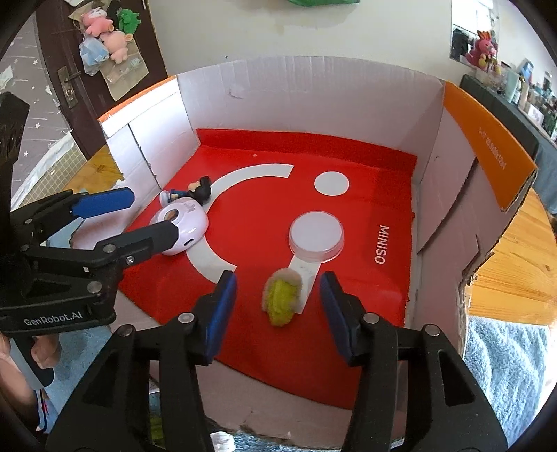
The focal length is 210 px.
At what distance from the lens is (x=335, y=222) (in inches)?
5.92

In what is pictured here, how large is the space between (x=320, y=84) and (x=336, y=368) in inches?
8.31

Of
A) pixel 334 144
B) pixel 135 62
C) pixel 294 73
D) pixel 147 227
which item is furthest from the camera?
pixel 135 62

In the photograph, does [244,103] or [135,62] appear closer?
[244,103]

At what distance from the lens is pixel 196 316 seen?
7.5 cm

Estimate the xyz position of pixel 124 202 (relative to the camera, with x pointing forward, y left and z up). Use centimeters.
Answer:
(15.2, 13.2, 1.7)

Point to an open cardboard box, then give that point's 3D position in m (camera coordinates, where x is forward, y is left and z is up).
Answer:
[313,90], at (0.165, -0.033, 0.117)

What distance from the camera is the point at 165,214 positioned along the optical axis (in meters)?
0.158

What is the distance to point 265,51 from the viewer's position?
896 millimetres

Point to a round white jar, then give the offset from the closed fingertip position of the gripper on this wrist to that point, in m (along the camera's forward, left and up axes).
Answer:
(316, 236), offset (0.016, -0.026, 0.026)

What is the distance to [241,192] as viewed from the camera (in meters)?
0.199

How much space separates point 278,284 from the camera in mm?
118

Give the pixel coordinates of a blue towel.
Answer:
[505, 365]

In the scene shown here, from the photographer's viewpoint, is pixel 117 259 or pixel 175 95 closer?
pixel 117 259

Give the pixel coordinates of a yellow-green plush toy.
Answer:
[280, 299]

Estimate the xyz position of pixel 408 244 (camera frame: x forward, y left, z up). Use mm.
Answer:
(139, -99, -17)

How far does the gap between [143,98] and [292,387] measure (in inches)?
10.65

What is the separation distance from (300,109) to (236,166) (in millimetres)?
91

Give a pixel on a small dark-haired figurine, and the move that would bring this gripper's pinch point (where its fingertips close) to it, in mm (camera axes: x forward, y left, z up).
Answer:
[195, 191], offset (52, 74, 63)

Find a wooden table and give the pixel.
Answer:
[515,257]

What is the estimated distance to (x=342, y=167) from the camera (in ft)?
0.658

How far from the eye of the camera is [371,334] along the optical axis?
6.6 cm

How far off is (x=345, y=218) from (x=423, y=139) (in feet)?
0.338
